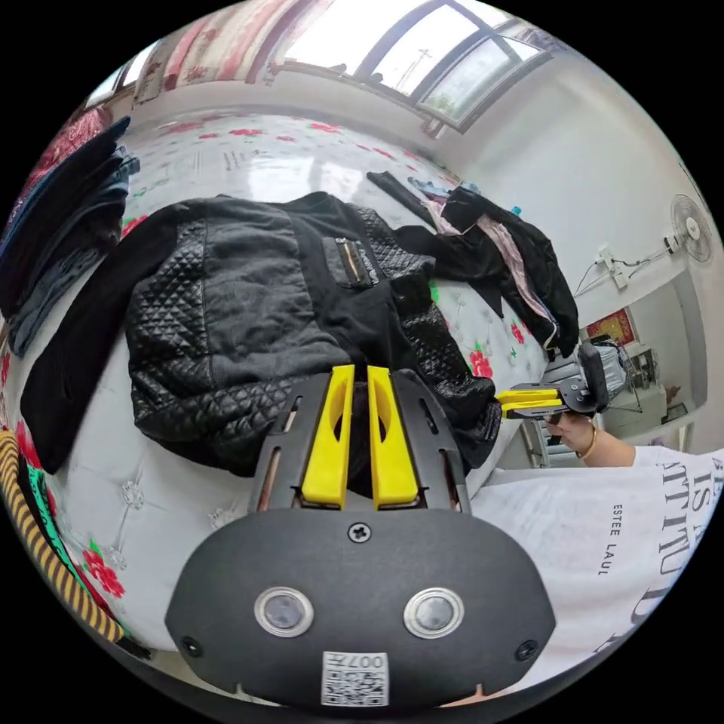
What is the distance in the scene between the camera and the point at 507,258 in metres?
0.608

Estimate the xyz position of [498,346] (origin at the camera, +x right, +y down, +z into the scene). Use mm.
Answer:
(343, -54, 479)

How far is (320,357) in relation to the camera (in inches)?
9.48

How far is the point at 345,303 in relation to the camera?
0.297 metres

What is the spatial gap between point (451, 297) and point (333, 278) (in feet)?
0.941

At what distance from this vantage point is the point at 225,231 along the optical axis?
24.8cm

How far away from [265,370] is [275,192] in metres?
0.425

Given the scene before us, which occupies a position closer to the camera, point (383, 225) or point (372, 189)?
point (383, 225)

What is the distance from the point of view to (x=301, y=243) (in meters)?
0.303

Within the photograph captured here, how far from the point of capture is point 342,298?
0.983 ft

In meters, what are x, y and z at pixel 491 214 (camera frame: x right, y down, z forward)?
(0.465, -0.557, 0.570)

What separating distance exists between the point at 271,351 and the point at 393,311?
0.172m

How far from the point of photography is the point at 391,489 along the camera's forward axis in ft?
0.204

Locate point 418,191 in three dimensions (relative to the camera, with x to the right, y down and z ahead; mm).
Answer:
(234, -743, 701)

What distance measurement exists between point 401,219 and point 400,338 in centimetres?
43.7

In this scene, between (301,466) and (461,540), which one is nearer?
(461,540)

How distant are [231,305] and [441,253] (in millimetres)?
475

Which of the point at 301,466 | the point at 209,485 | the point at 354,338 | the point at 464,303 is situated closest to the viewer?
the point at 301,466

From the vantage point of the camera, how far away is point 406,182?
27.34 inches

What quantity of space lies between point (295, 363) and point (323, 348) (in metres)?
0.041

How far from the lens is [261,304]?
0.775 feet

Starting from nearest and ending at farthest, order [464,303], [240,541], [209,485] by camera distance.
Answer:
[240,541]
[209,485]
[464,303]

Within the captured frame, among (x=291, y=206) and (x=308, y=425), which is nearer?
(x=308, y=425)
